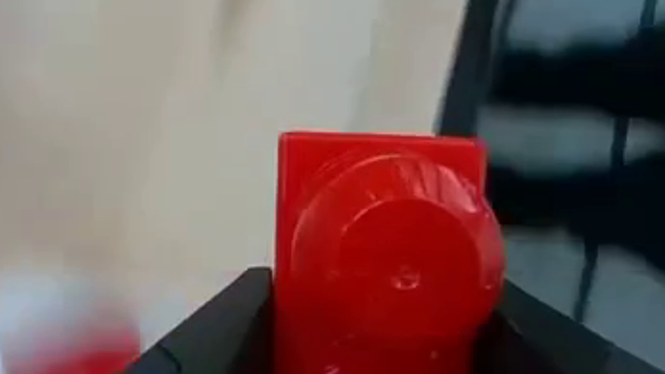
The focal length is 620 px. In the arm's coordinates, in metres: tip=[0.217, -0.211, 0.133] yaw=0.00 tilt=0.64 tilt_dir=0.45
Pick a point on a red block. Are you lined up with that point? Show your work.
Red block: pixel (380, 311)
Spot straight below the gripper: (123, 214)
Gap right in the image ~ -0.017 m, after correcting for the viewing angle (in raw pixels, the point is right of the landing spot)
Gap up in the image ~ 0.006 m, after correcting for the viewing angle (in raw pixels, the point is below the landing spot)
Image right, in the arm's axes = (cos(yaw), sin(yaw)) = (cos(0.00), sin(0.00)) = (1.000, 0.000)
Image up, in the arm's axes = (-sin(yaw), cos(yaw)) = (0.000, 1.000)
Move = gap right * image right + gap up * image up = -0.017 * (1.000, 0.000) + 0.006 * (0.000, 1.000) = (-0.017, 0.006) m
New position = tip + move = (0.217, -0.211) + (-0.017, 0.006) = (0.200, -0.205) m
Distance to move = sqrt((-0.017)**2 + 0.006**2) = 0.018 m
Lined up (within 0.02 m)? 0.018 < 0.02, so yes
